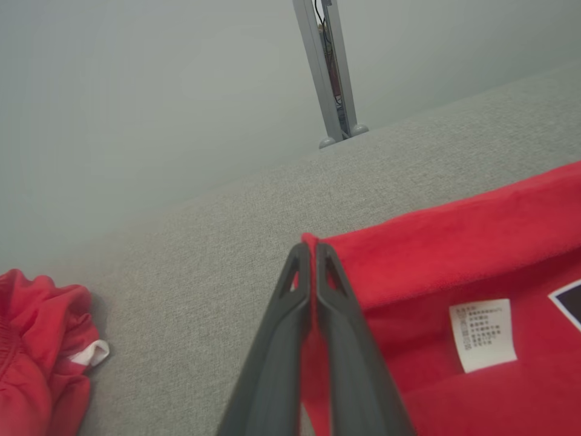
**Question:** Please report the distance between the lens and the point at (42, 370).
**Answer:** ~18.3 centimeters.

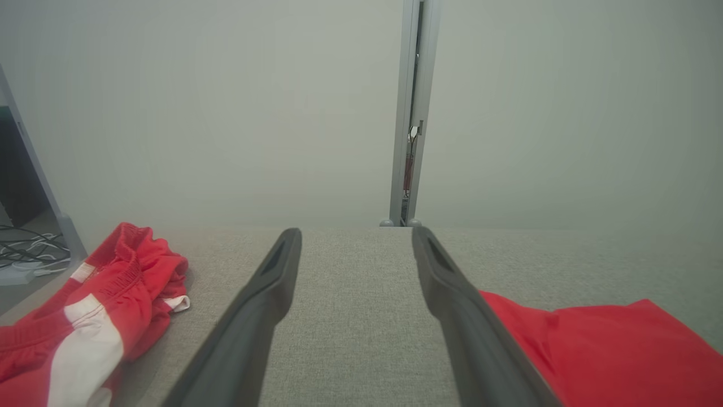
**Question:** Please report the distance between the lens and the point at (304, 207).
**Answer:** ~72.9 centimeters.

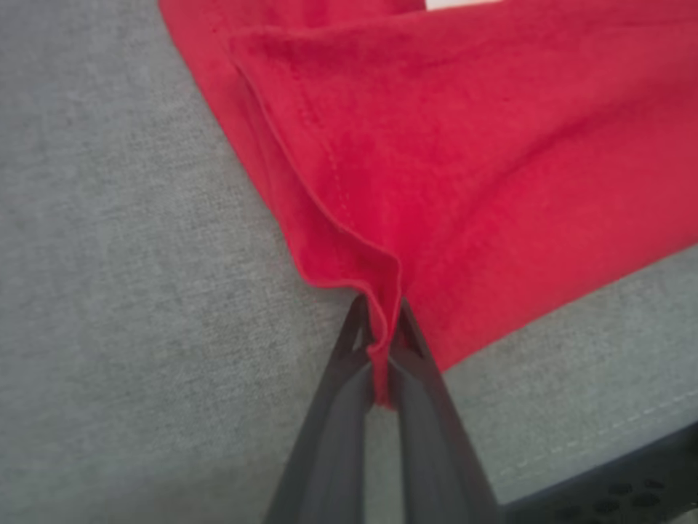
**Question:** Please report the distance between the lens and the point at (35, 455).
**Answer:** ~9.7 centimeters.

